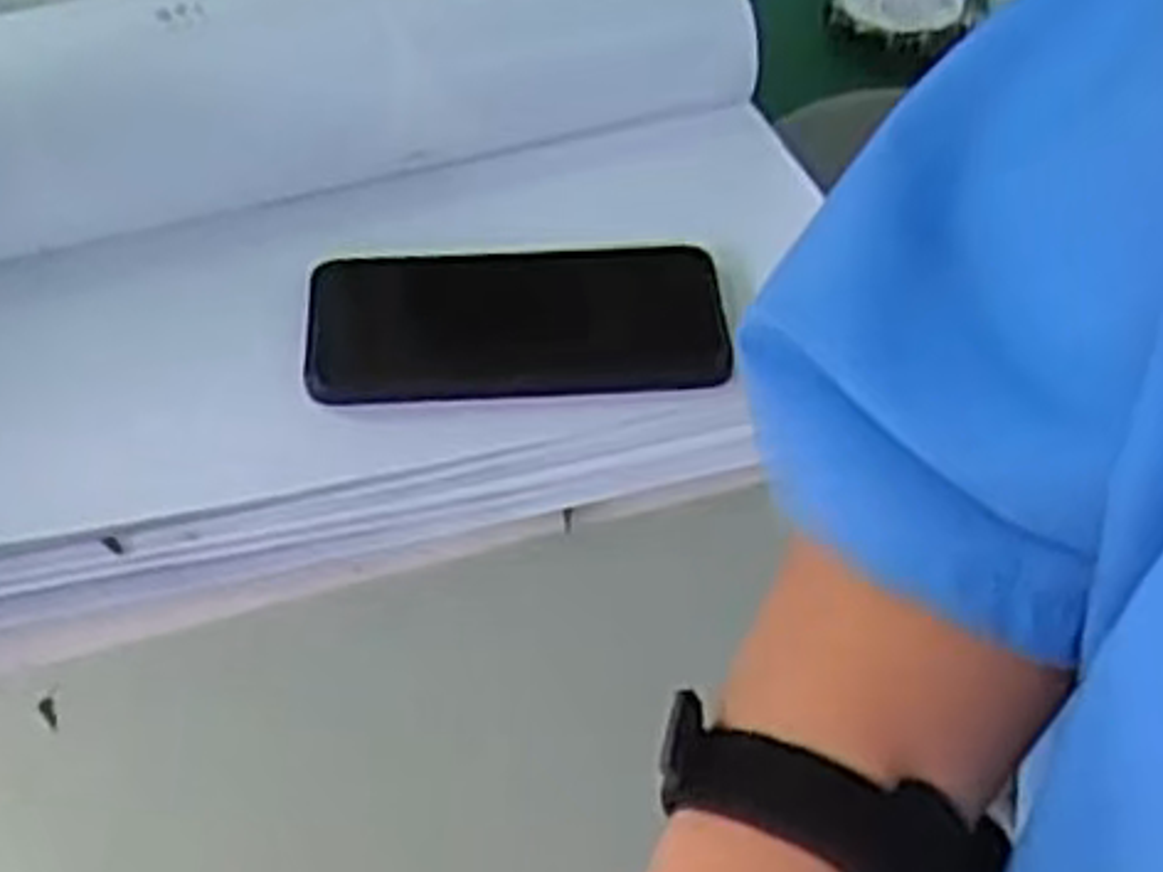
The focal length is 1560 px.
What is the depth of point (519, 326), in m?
0.624
